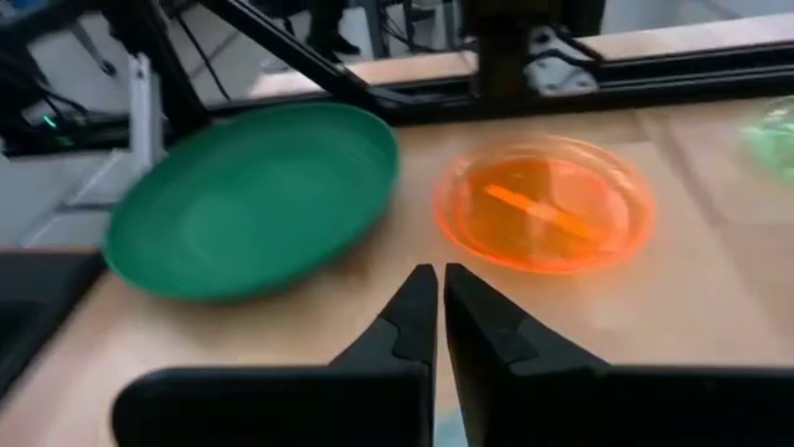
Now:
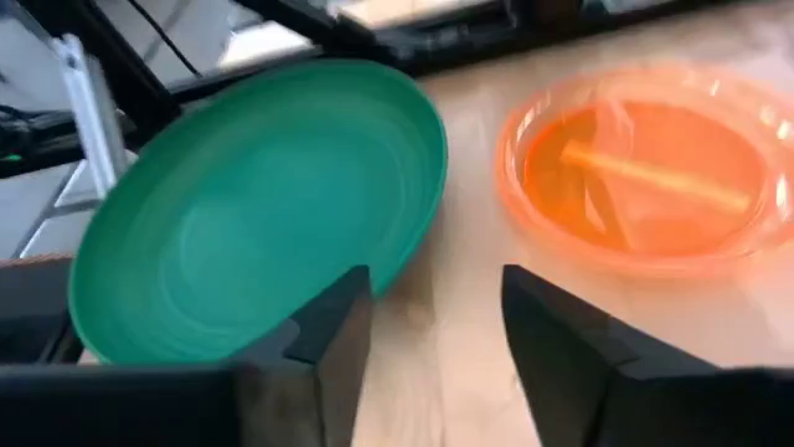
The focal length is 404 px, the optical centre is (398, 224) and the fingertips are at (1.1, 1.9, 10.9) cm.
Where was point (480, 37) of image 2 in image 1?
[447, 101]
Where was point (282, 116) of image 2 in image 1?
[286, 135]
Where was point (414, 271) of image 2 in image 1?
[359, 254]
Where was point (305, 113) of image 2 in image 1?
[304, 135]
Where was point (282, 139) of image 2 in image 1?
[283, 152]
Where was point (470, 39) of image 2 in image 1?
[439, 101]
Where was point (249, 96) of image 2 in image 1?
[264, 120]
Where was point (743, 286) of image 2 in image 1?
[583, 284]
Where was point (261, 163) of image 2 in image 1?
[265, 166]
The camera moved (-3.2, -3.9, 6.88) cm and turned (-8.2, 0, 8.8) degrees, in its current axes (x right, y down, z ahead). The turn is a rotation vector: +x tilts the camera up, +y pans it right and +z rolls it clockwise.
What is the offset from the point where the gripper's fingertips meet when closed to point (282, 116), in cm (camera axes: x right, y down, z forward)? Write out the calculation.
Same point in image 1: (286, 135)
Lens distortion: small
With the camera's turn undone = (286, 135) rotated by (8.2, 0, -8.8) degrees = (264, 92)
Parallax in y = 92 − 116 = -24 px
Pixels from centre = 92 − 224 = -132 px
Depth = (focal length × move down − pixels from centre × move ahead) ÷ parallax = (404 × (-3.9) − (-132) × 6.88) ÷ (-24) = (-1575.6 − (-908.16)) ÷ (-24) = -667.44 ÷ (-24) = 27.8 cm
Right of the camera = (x − centre x) × depth ÷ focal length = (282 − 398) × 27.8 ÷ 404 = -8.0 cm
Down from the camera = (y − centre y) × depth ÷ focal length = (116 − 224) × 27.8 ÷ 404 = -7.4 cm
From the fingertips = (right, down, depth) − fingertips = (-8.0, -7.4, 27.8) − (1.1, 1.9, 10.9) = (-9.1, -9.3, 16.9) cm
If I closed now, would that point be between the fingertips? no
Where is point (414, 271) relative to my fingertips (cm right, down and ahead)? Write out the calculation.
Same point in image 1: (359, 254)
Lens distortion: small
With the camera's turn undone = (359, 254) rotated by (8.2, 0, -8.8) degrees = (360, 202)
Parallax in y = 202 − 271 = -69 px
Pixels from centre = 202 − 224 = -22 px
Depth = (focal length × move down − pixels from centre × move ahead) ÷ parallax = (404 × (-3.9) − (-22) × 6.88) ÷ (-69) = (-1575.6 − (-151.36)) ÷ (-69) = -1424.24 ÷ (-69) = 20.6 cm
Right of the camera = (x − centre x) × depth ÷ focal length = (414 − 398) × 20.6 ÷ 404 = 0.8 cm
Down from the camera = (y − centre y) × depth ÷ focal length = (271 − 224) × 20.6 ÷ 404 = 2.4 cm
From the fingertips = (right, down, depth) − fingertips = (0.8, 2.4, 20.6) − (1.1, 1.9, 10.9) = (-0.3, 0.5, 9.7) cm
If I closed now, would that point be between the fingertips? no
